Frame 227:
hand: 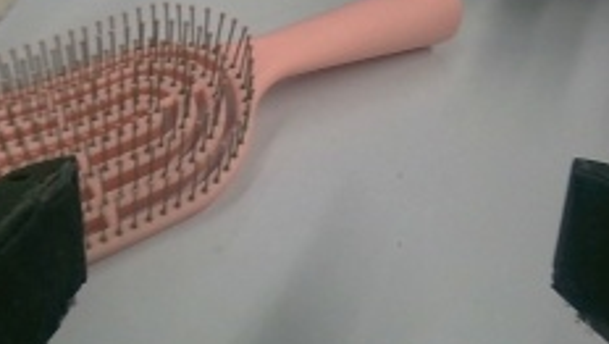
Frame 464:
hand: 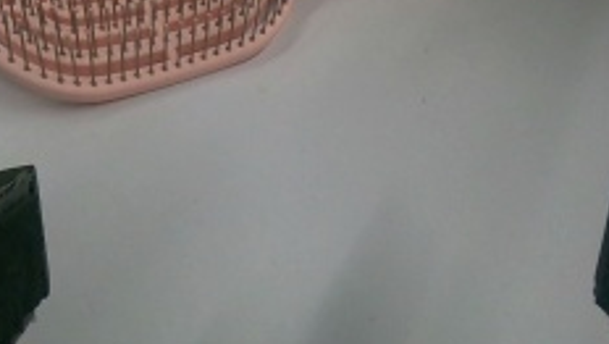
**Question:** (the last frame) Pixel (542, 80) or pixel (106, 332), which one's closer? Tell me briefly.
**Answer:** Pixel (106, 332) is closer to the camera.

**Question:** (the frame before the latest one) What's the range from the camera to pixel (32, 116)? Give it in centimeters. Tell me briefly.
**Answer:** 17.7 centimetres, roughly.

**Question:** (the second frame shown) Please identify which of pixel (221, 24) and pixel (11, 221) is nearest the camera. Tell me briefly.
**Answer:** Pixel (11, 221), it seems.

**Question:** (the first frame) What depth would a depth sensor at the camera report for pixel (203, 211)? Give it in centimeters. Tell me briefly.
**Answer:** Its depth is about 18.5 centimetres.

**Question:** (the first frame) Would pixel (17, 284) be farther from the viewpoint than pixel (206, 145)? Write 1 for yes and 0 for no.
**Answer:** 0

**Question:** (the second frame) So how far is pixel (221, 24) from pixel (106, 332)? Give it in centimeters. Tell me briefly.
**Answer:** Around 11.1 centimetres, point to point.

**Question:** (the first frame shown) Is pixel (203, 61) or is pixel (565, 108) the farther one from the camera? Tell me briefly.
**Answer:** Pixel (565, 108) lies farther out.

